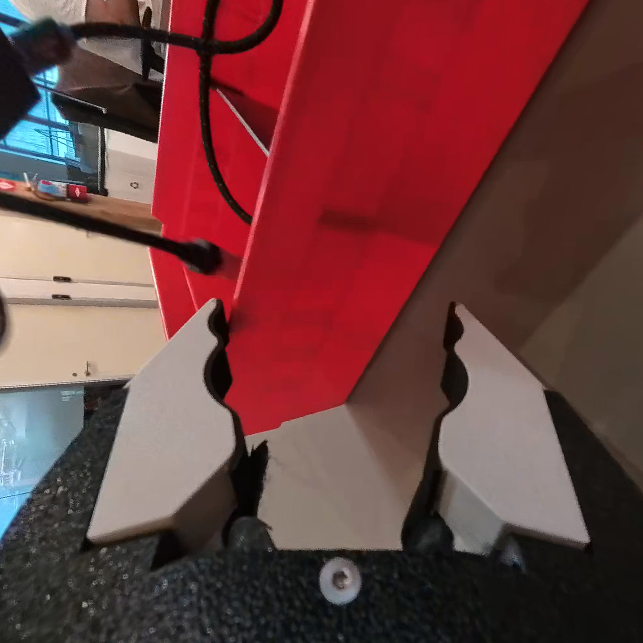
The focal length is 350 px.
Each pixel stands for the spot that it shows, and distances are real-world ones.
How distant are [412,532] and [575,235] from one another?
0.539ft

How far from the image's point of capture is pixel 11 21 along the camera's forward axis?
137.65 inches

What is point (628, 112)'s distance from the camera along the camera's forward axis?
0.114 m

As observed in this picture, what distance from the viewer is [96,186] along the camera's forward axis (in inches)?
171.23

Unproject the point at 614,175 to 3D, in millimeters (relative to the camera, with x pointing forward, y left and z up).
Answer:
(117, -99, 49)

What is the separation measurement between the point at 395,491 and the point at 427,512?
29 mm

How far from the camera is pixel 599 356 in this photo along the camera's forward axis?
0.388ft

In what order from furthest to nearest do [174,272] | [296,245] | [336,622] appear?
[174,272], [296,245], [336,622]

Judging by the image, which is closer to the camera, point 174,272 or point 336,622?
point 336,622

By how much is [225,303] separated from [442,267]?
19.3cm

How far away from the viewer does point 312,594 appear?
0.047 meters

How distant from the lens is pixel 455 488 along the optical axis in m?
0.066

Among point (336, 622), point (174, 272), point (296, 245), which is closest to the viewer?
point (336, 622)

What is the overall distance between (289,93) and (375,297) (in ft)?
0.318

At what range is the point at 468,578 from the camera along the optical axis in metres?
0.048

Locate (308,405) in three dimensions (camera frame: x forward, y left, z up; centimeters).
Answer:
(21.4, 0.7, -5.1)

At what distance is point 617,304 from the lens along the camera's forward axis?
0.377 feet

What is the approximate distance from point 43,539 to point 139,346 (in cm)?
449.5

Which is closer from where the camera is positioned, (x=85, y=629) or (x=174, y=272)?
(x=85, y=629)

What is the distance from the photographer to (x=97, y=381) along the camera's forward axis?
360.3cm

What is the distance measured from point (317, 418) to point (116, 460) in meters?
0.215

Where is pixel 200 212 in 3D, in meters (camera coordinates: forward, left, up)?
(0.310, 0.102, 0.093)
